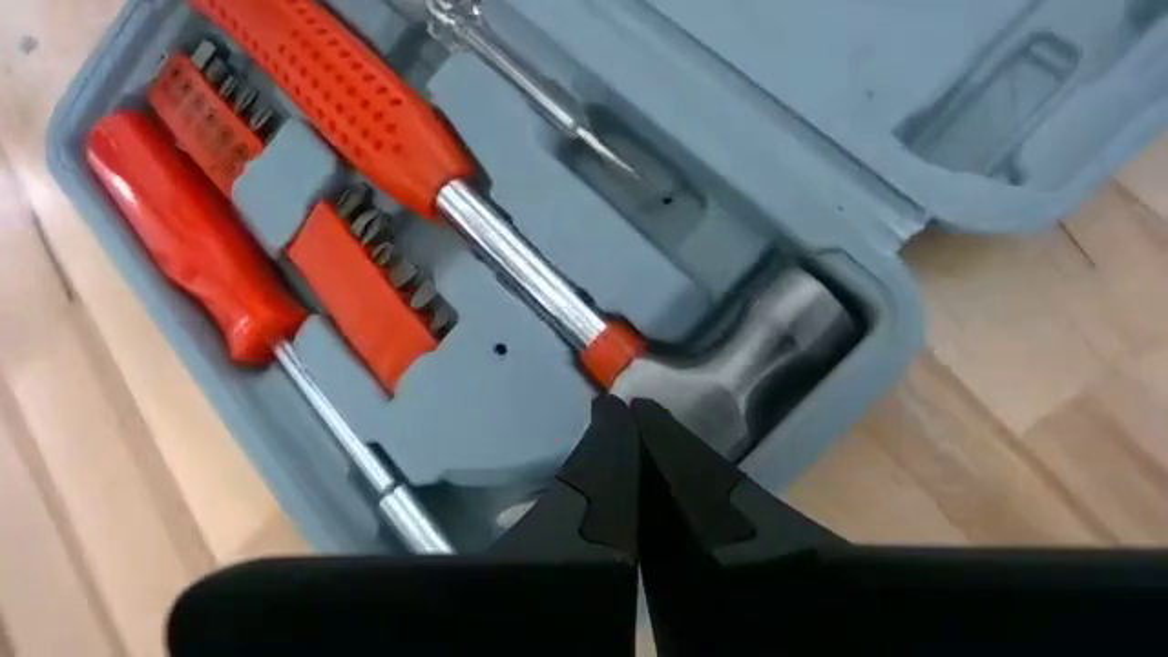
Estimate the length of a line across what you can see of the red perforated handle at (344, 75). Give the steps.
Real size ≈ 2.2 cm
Edges: (307, 116), (369, 50)
Size in the image = √((369 − 307)² + (116 − 50)²) = 91 px
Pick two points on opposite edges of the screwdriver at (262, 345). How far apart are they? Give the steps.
Real size ≈ 2.0 cm
Edges: (239, 362), (306, 315)
Size in the image = √((306 − 239)² + (362 − 315)²) = 82 px
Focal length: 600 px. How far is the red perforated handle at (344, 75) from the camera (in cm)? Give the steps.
Depth = focal length × real size ÷ size in the image = 600 × 2.2 ÷ 91 = 14.5 cm
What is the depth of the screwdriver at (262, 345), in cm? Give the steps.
Depth = focal length × real size ÷ size in the image = 600 × 2.0 ÷ 82 = 14.6 cm
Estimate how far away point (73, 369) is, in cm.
19.4
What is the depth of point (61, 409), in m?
0.194
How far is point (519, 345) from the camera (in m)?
0.122
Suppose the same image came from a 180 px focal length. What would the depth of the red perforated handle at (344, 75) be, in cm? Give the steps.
Depth = focal length × real size ÷ size in the image = 180 × 2.2 ÷ 91 = 4.4 cm
